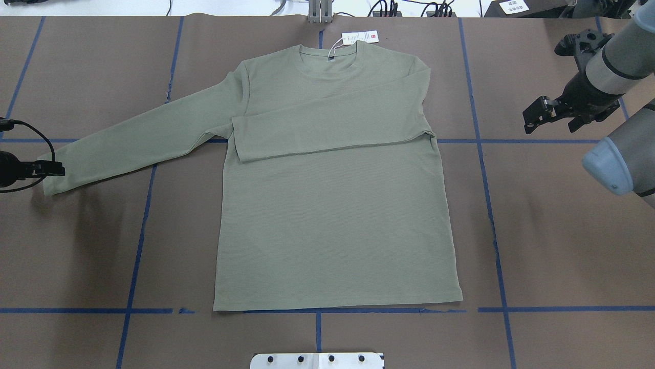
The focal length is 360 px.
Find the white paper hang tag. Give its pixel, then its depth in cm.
(369, 36), 101.8 cm
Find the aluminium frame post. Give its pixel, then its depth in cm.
(319, 11), 98.9 cm
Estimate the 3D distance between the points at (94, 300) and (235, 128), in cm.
48.4
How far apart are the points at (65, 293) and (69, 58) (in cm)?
63.5
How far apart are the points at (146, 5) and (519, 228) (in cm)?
131.6
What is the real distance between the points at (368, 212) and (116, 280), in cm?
57.0
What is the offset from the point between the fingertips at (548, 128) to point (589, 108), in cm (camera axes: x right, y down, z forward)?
-1.3, -1.3, -13.3
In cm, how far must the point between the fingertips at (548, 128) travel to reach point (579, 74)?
15.9
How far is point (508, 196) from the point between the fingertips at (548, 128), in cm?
18.8
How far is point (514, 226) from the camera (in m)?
0.825
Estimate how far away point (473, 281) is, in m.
0.786
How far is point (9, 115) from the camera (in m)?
0.907
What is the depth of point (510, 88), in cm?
96.5
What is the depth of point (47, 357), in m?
0.715
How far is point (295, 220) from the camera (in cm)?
82.7
